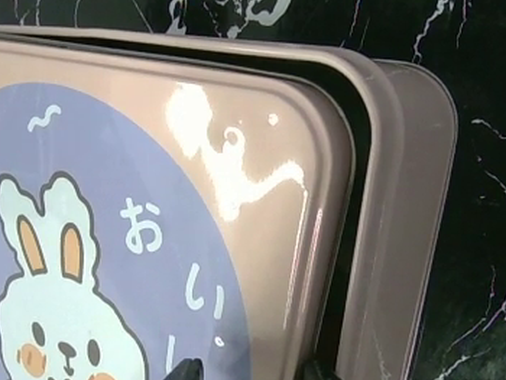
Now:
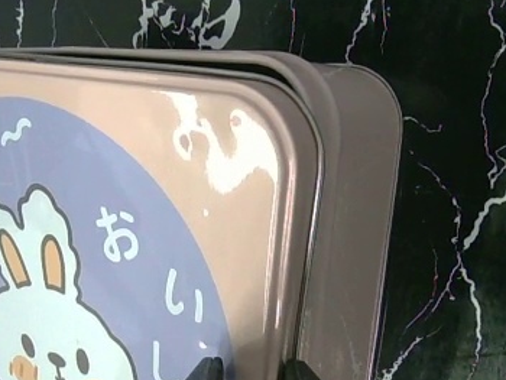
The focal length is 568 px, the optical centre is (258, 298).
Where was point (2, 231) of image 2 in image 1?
[21, 217]
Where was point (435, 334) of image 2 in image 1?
[484, 354]
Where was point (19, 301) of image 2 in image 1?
[33, 288]
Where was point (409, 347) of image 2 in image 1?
[453, 365]
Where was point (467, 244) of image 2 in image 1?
out of view
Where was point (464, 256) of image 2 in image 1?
out of view
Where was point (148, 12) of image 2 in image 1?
out of view
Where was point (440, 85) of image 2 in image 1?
out of view
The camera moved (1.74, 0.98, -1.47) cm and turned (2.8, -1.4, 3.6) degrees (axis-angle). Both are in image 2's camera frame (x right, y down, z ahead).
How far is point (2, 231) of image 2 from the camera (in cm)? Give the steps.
Same point in image 1: (21, 217)
Lens distortion: small
Without the rotation = (21, 217) rotated by (-2.8, 1.4, -3.6) degrees = (35, 260)
Parallax in x = 35 − 2 = 33 px
Pixels from centre = 35 − 258 = -223 px
Depth = (focal length × move right − pixels from centre × move ahead) ÷ parallax = (568 × 1.74 − (-223) × (-1.47)) ÷ 33 = (988.32 − 327.81) ÷ 33 = 660.51 ÷ 33 = 20.0 cm
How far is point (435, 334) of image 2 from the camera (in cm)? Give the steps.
Same point in image 1: (484, 354)
Lens distortion: small
Without the rotation = (484, 354) rotated by (-2.8, 1.4, -3.6) degrees = (506, 368)
Parallax in x = 506 − 435 = 71 px
Pixels from centre = 506 − 258 = 248 px
Depth = (focal length × move right − pixels from centre × move ahead) ÷ parallax = (568 × 1.74 − 248 × (-1.47)) ÷ 71 = (988.32 − (-364.56)) ÷ 71 = 1352.88 ÷ 71 = 19.1 cm
